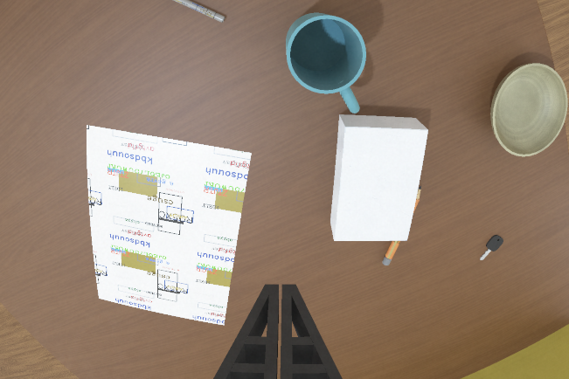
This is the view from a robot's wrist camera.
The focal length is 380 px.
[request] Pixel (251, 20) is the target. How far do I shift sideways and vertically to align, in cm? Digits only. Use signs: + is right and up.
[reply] (-3.5, 7.2)
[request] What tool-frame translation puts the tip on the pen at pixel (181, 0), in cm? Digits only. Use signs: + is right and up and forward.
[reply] (-10.8, 9.6, 32.5)
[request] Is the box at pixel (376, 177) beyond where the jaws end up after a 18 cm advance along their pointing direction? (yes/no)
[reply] Yes.
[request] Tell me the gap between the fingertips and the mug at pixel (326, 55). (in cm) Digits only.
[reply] 33.7
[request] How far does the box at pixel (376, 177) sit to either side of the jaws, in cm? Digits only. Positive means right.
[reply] 10.1
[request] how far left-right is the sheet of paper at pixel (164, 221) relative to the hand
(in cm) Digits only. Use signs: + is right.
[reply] -15.6
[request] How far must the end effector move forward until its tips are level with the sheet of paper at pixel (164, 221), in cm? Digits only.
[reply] 34.4
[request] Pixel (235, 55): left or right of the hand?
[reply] left
